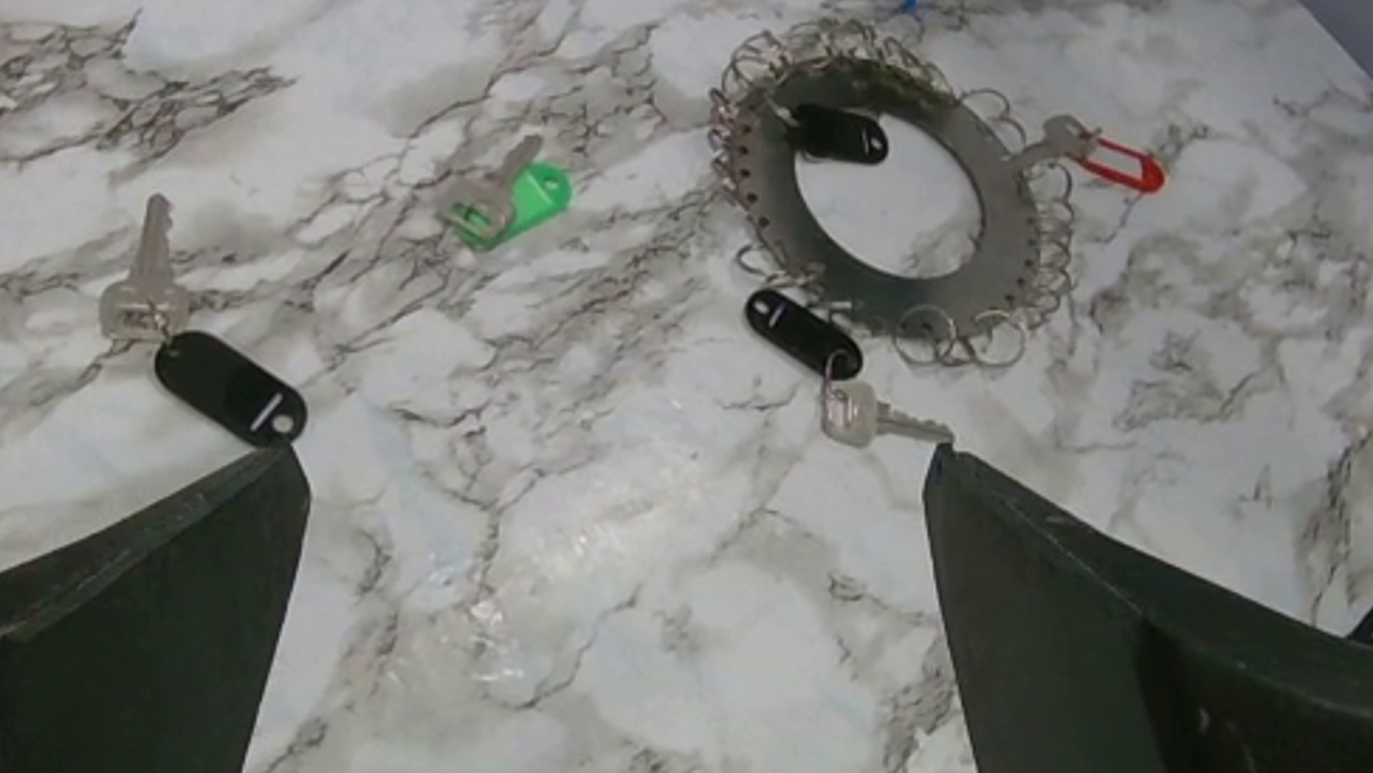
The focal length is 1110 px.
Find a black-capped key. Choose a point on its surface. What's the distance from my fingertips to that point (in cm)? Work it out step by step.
Where the fingertips would meet: pixel (611, 482), depth ≈ 14.9 cm
Black-capped key: pixel (204, 370), depth ≈ 33.1 cm
Forward = object depth − fingertip depth = 33.1 − 14.9 = 18.2 cm
Right of the fingertips ≈ -13.1 cm
Down from the fingertips ≈ -1.0 cm
Total distance = √(forward² + right² + down²) = √(18.2² + (-13.1)² + (-1.0)²) = 22.4 cm
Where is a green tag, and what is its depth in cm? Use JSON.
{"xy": [542, 190], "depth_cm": 40.4}
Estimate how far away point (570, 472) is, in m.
0.357
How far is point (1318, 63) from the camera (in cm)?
61.0
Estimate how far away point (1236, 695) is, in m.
0.073
